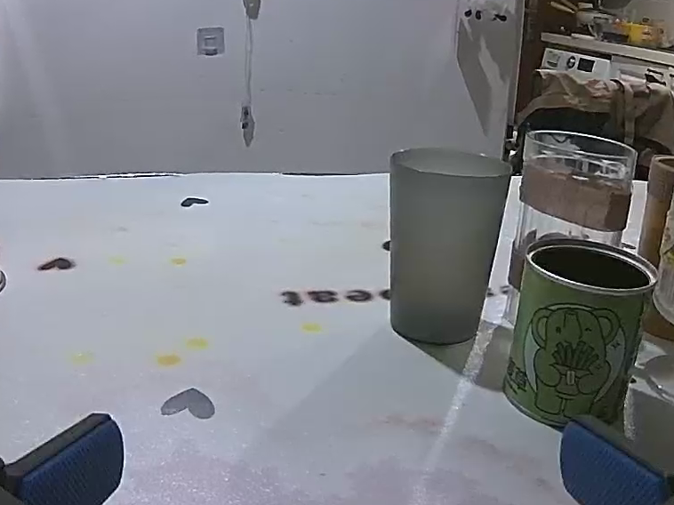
### To put the frosted grey tumbler at x=444, y=196 where the green can-shaped cup at x=582, y=292 is, should it go right or left in the photo?
Right

### In the photo, compared with the frosted grey tumbler at x=444, y=196, is the green can-shaped cup at x=582, y=292 down or up?
Down

### Check this for me: is the frosted grey tumbler at x=444, y=196 narrower than 40 mm? True or false?
False

